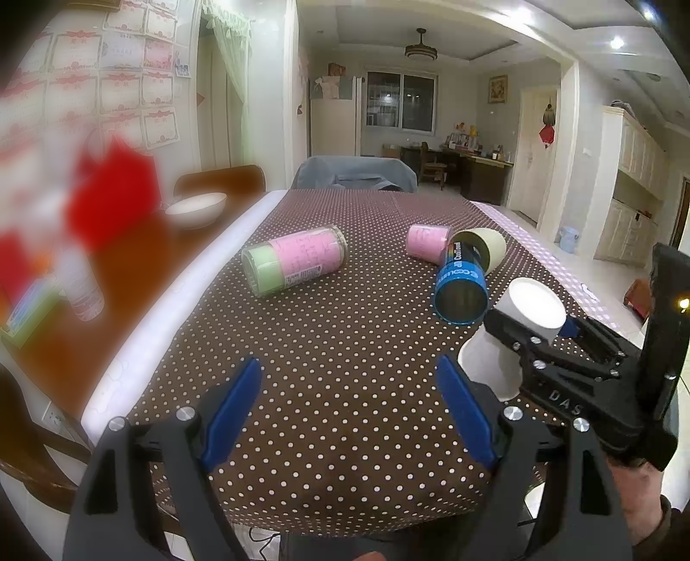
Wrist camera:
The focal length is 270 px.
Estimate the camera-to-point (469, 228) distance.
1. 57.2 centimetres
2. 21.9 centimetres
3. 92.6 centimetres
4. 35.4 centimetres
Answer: 1
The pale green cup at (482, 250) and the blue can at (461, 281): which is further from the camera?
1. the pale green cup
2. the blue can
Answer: 1
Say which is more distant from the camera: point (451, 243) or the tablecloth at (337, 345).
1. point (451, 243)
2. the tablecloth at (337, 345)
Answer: 1
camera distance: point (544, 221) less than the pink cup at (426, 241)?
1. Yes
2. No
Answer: 2
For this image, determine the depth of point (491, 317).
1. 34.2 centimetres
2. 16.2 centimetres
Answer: 2
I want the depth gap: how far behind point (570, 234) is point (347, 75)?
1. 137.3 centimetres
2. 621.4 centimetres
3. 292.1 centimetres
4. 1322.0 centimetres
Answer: 1
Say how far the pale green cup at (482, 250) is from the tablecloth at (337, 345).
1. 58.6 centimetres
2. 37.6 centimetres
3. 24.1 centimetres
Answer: 3
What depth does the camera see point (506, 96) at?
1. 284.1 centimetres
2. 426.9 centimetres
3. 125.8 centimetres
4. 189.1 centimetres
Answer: 1
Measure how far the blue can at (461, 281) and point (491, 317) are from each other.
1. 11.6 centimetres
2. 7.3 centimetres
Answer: 1
